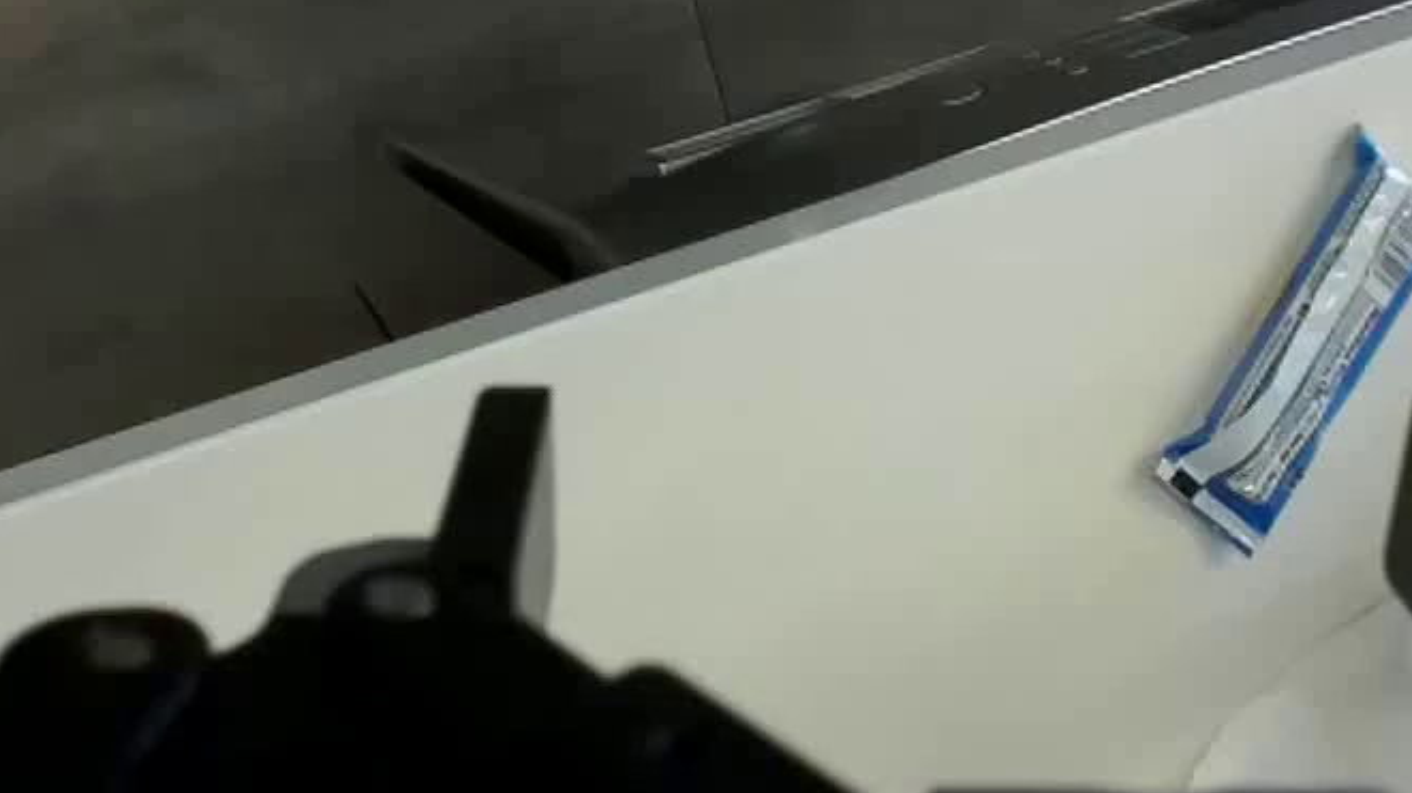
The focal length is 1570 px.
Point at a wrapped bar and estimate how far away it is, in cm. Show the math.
Location: (1306, 347)
Edge pixels: (1202, 519), (1407, 175)
Apparent span = √((1407 - 1202)² + (519 - 175)²) = 400 px
True span ≈ 12.9 cm
Distance = focal length × true span / apparent span = 1570 × 12.9 / 400 = 50.6 cm
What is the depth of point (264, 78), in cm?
126.5
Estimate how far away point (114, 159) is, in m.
1.240
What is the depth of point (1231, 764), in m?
0.542
